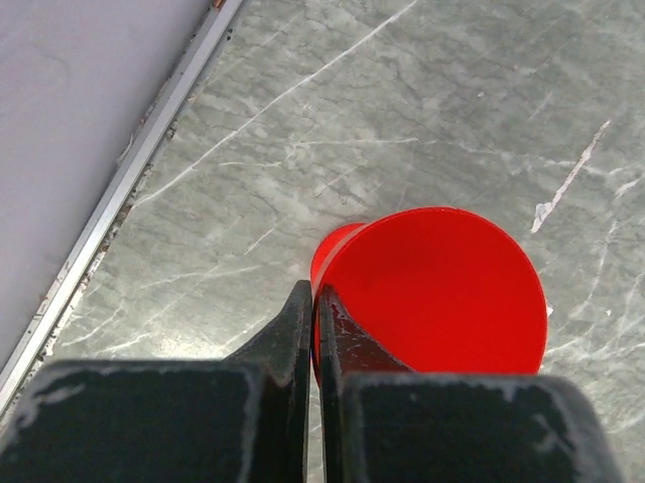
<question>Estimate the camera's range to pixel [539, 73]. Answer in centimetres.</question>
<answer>30.1 cm</answer>
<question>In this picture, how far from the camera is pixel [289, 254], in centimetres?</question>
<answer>30.7 cm</answer>
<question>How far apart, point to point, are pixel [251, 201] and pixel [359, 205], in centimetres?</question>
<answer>8.3 cm</answer>
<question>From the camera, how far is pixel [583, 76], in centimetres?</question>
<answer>30.2 cm</answer>
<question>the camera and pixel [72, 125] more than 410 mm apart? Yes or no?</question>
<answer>no</answer>
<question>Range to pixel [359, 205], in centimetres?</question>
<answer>30.5 cm</answer>
